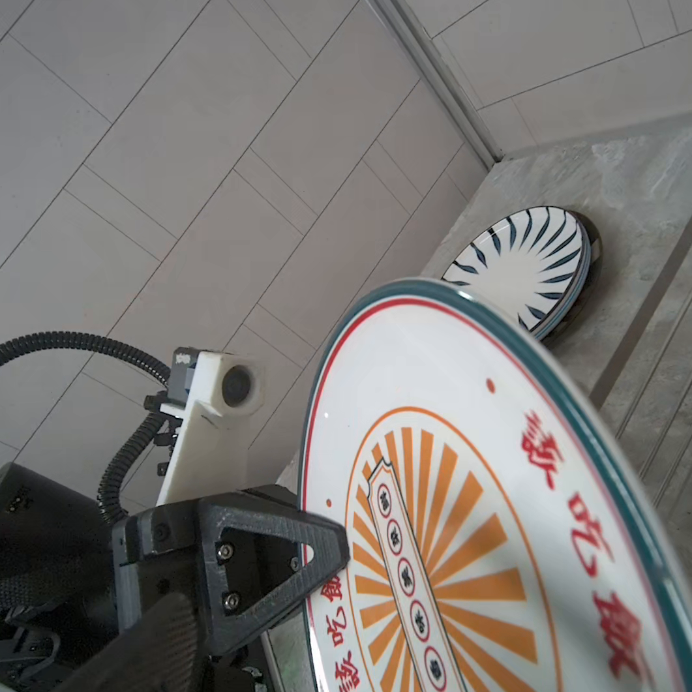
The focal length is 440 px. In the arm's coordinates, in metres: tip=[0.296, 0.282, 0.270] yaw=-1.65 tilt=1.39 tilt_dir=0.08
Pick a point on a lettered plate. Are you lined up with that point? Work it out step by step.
Lettered plate: at (505, 610)
Spot straight below the gripper: (479, 668)
Gap right in the picture ≈ 0.017 m
Gap up in the picture ≈ 0.005 m
Picture right, in the arm's axes = (cos(yaw), sin(yaw)) = (cos(-1.65), sin(-1.65)) = (-0.079, -0.997)
Picture up, in the arm's axes = (-sin(yaw), cos(yaw)) = (0.997, -0.079)
Move = gap right × picture right + gap up × picture up = 0.017 × (-0.079, -0.997) + 0.005 × (0.997, -0.079) = (0.004, -0.017) m
Target = tip + move = (0.296, 0.282) + (0.004, -0.017) = (0.300, 0.265) m
Distance to move = √(0.004² + (-0.017)²) = 0.017 m
Lined up (within 0.02 m)? 0.017 < 0.02, so yes
